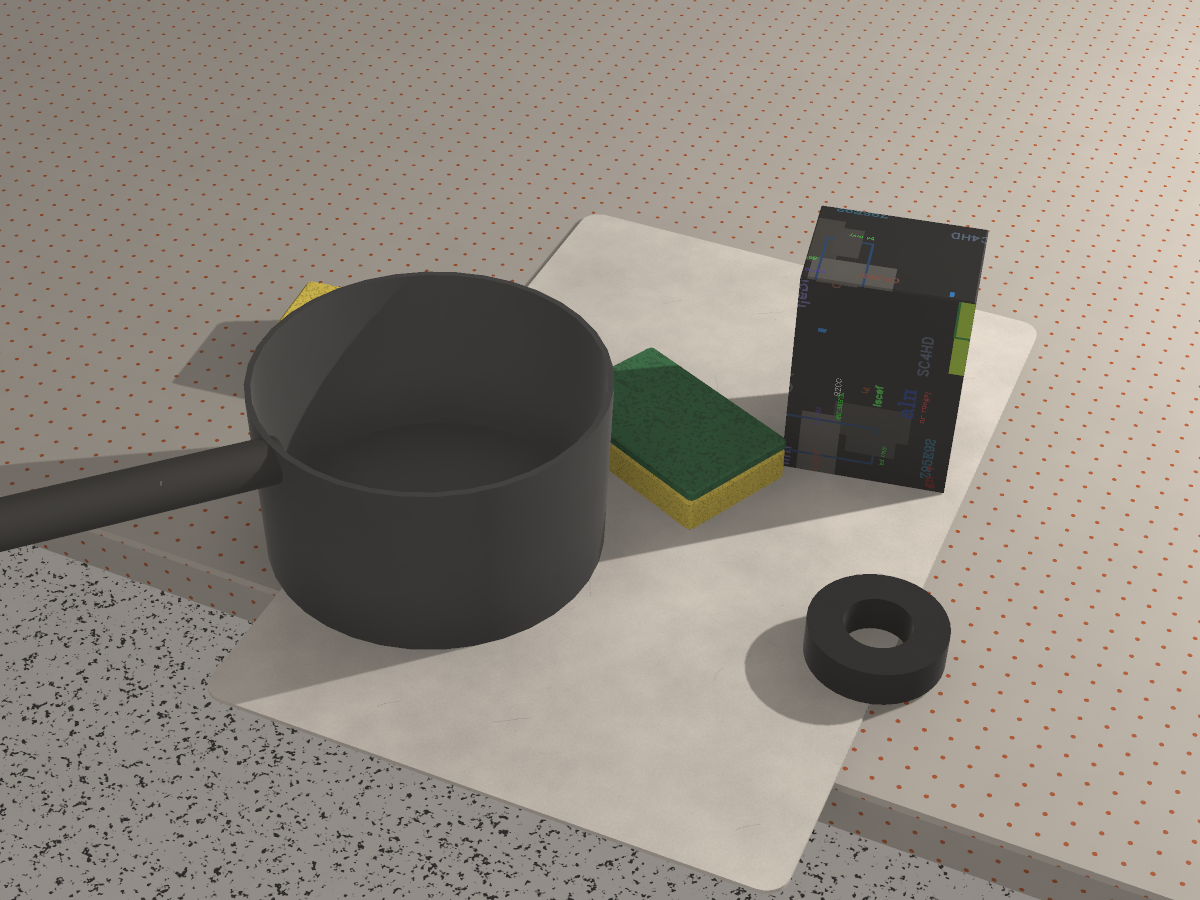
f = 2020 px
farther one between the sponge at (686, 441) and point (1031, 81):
point (1031, 81)
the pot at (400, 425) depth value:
104.8 cm
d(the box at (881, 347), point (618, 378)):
14.6 cm
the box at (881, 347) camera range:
97.5 cm
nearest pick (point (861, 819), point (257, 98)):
point (861, 819)
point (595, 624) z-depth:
94.4 cm
